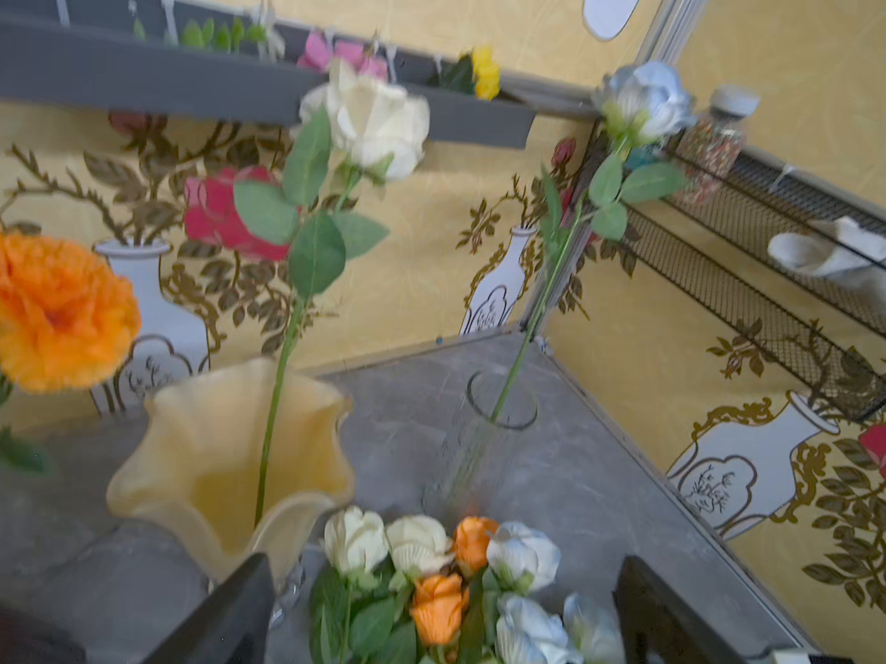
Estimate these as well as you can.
Q: Which half of a non-mirrored copy of this photo contains the cream ruffled vase, left or right?
A: Left
Q: Which wording, closer to or farther from, turns 'the cream rose near (378, 119) is ___ the lens than the orange flower near (441, 603)' into an incorrect statement?
A: Farther from
Q: If the camera faces along -z, as in OpenGL, which would have the larger z coordinate, the cream rose near (378, 119) or the orange flower near (441, 603)?
A: The cream rose
Q: In a horizontally flipped copy of this photo, which side of the cream ruffled vase would the cream rose near (378, 119) be on: right or left?
A: Left
